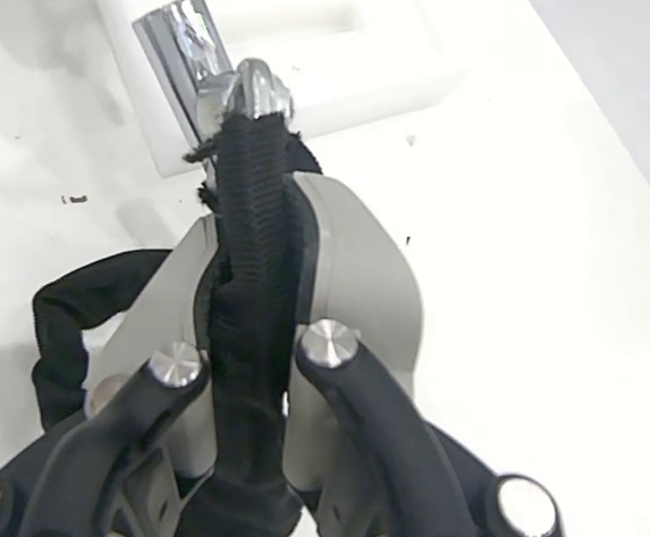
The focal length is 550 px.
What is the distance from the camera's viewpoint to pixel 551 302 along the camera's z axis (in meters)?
0.363

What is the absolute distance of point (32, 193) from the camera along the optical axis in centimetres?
25.0

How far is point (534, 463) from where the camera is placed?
12.94 inches

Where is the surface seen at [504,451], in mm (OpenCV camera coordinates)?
(99, 102, 322)

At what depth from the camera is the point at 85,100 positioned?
0.886 ft

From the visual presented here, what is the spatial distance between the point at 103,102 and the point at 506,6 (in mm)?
322

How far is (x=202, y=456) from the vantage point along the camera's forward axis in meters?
0.093

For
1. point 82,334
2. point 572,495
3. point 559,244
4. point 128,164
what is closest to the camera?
point 82,334

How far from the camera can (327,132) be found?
32.0 cm

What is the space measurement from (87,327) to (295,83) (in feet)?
0.529

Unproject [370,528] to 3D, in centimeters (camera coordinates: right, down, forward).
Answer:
(0.6, 3.4, 7.6)

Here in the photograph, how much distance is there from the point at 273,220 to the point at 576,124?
1.259ft

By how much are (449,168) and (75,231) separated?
231mm

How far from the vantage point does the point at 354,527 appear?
0.081 meters

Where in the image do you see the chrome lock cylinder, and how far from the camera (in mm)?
[182,43], 119 mm

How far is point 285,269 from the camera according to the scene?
0.105m

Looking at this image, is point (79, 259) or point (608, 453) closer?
point (79, 259)

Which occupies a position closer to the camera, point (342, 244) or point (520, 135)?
point (342, 244)
